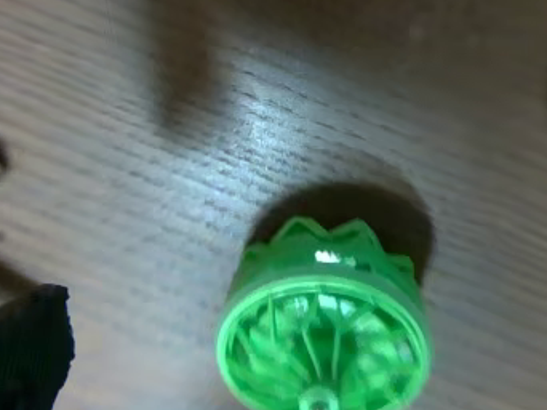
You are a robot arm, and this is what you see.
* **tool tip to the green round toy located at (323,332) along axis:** 14 millimeters
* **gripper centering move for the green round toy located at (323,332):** 4 millimeters to the right, then 20 millimeters down
